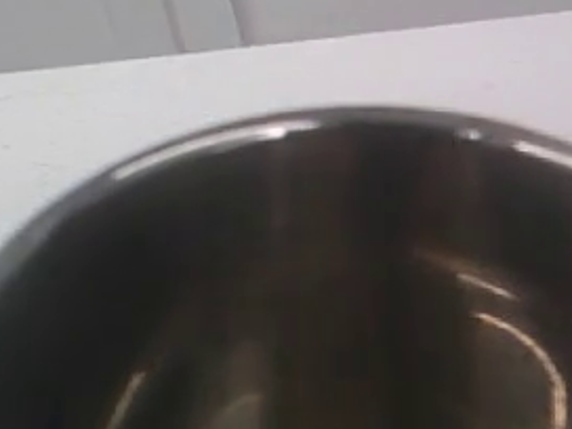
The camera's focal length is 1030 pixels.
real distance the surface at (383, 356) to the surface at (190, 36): 91.2 cm
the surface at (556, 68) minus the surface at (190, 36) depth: -57.3 cm
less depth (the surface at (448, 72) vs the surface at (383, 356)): The surface at (383, 356)
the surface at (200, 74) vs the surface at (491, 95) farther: The surface at (200, 74)
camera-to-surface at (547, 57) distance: 44.2 cm
